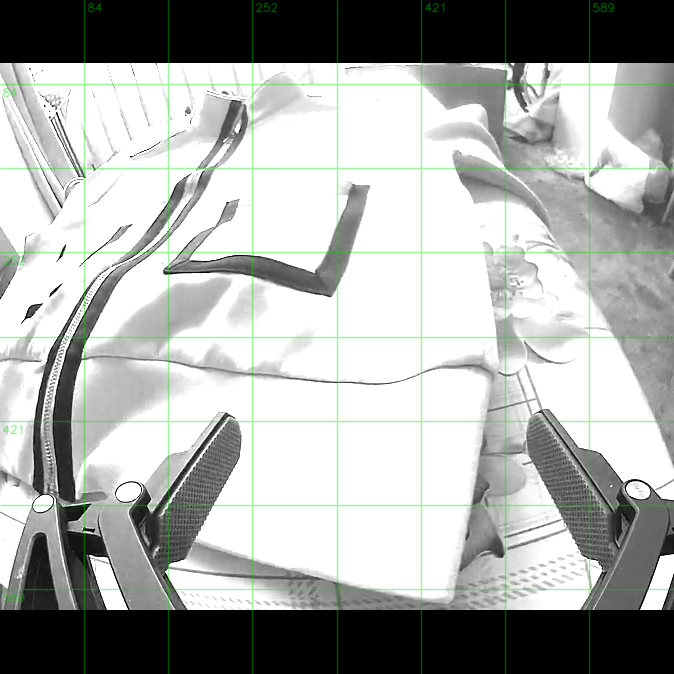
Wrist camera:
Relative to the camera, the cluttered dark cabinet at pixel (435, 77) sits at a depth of 919 millimetres.
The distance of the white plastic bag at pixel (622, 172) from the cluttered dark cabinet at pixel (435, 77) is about 722 millimetres.
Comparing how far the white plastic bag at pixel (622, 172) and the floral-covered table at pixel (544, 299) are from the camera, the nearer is the floral-covered table.
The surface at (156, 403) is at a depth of 164 millimetres.
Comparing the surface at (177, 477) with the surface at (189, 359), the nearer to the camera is the surface at (177, 477).
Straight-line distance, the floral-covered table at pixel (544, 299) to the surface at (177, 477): 186 millimetres.
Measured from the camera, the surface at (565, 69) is 932 millimetres away.
